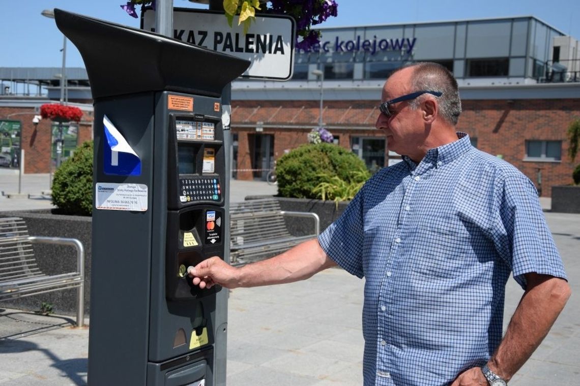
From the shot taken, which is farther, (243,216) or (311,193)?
(311,193)

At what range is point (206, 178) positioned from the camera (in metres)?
3.24

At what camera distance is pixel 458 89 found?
267 cm

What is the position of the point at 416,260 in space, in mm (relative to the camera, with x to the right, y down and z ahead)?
(453, 242, 2439)

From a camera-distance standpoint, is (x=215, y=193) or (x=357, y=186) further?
(x=357, y=186)

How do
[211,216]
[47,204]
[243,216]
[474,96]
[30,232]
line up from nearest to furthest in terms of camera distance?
[211,216] < [30,232] < [243,216] < [47,204] < [474,96]

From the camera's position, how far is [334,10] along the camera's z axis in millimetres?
4309

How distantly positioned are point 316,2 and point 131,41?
1.54 metres

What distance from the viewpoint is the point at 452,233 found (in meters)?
2.39

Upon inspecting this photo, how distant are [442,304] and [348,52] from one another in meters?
36.8

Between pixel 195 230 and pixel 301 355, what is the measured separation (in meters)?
2.90

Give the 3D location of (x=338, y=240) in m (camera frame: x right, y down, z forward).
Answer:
(0.21, 0.21, 2.95)

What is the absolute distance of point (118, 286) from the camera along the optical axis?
325 cm

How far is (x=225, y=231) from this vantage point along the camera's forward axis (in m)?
3.46

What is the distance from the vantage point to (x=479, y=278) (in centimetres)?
238

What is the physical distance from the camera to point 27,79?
56844mm

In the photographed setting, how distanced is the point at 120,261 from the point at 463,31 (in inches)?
1358

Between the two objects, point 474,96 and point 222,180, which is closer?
point 222,180

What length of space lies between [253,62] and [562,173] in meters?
29.8

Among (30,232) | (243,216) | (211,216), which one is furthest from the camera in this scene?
(243,216)

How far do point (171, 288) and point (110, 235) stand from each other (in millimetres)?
439

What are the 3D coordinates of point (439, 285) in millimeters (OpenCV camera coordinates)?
(522, 323, 2393)

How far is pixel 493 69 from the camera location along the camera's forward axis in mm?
34344
